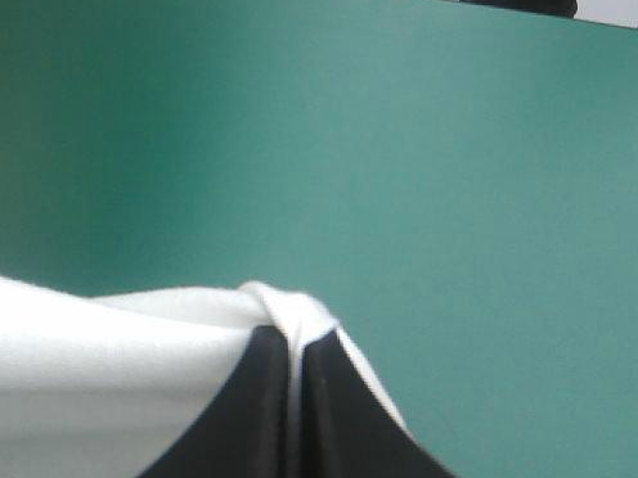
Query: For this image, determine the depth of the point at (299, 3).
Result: 57.8 cm
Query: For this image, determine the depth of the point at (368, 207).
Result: 50.0 cm
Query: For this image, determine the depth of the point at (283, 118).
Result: 52.8 cm
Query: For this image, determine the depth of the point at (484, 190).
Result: 51.0 cm
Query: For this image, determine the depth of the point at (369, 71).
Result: 55.2 cm
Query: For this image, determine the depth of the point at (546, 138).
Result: 53.2 cm
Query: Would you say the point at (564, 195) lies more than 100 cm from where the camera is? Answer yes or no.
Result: No
